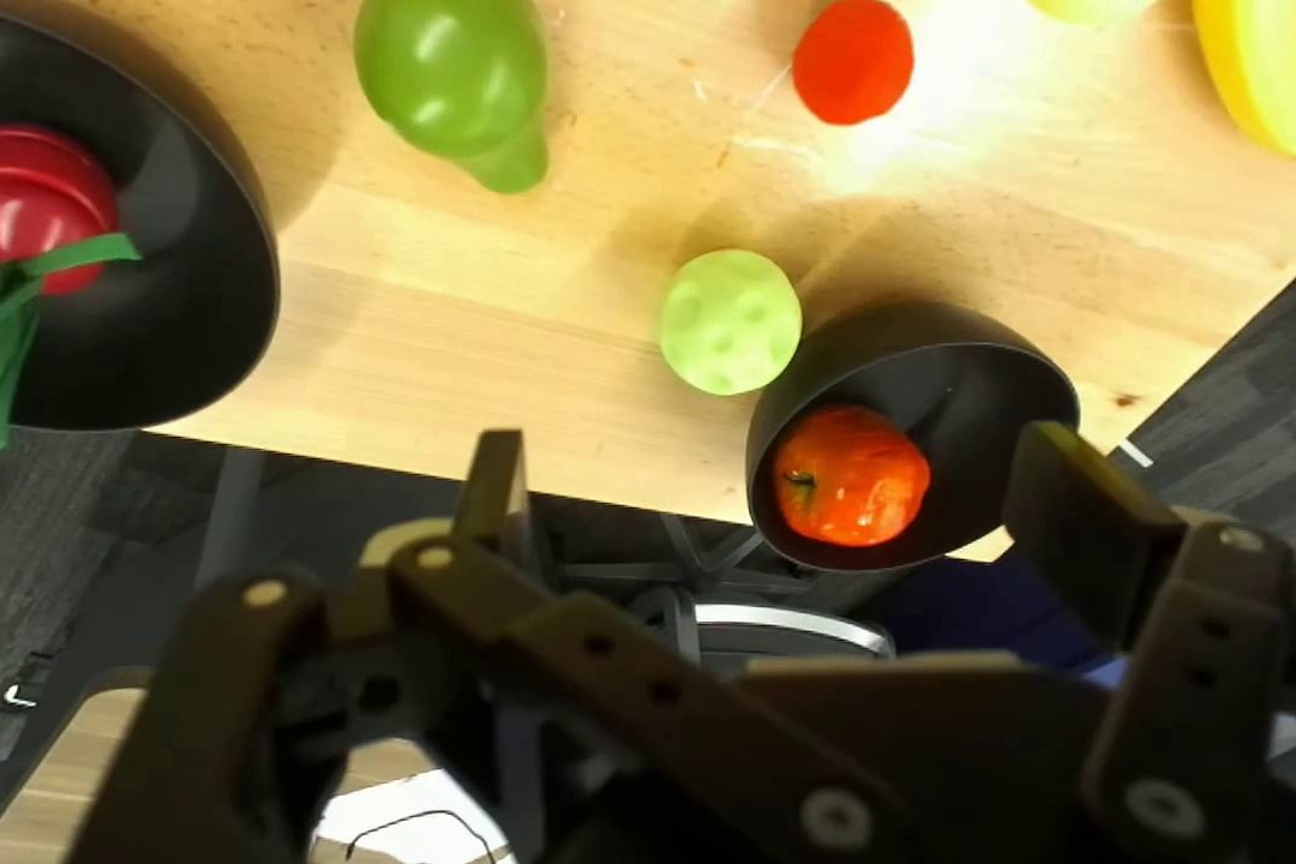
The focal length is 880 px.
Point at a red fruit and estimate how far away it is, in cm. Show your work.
Location: (851, 469)
Edge pixels: (823, 540), (874, 413)
Apparent size = sqrt((874 - 823)**2 + (540 - 413)**2) = 137 px
Real size ~ 7.2 cm
Distance from the camera = focal length * real size / apparent size = 880 * 7.2 / 137 = 46.2 cm
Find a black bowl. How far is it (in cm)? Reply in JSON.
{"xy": [957, 382], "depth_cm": 49.2}
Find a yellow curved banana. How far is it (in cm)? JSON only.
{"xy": [1240, 37], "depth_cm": 34.0}
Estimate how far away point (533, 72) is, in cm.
29.2
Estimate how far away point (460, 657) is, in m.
0.102
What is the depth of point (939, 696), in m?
0.090
